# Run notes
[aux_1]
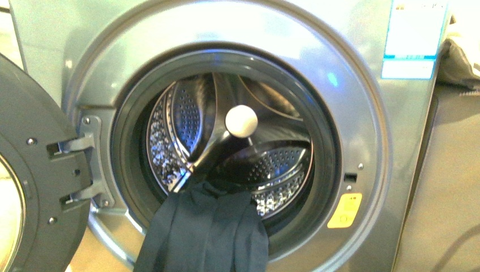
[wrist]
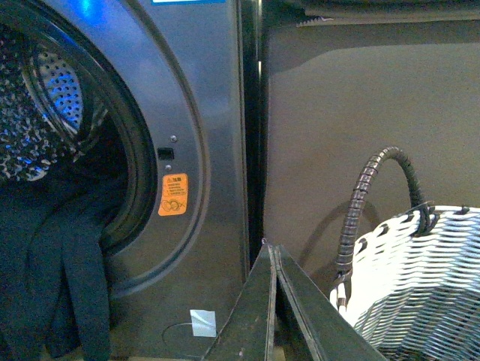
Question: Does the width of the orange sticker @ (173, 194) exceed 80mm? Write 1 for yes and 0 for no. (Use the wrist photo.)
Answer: 0

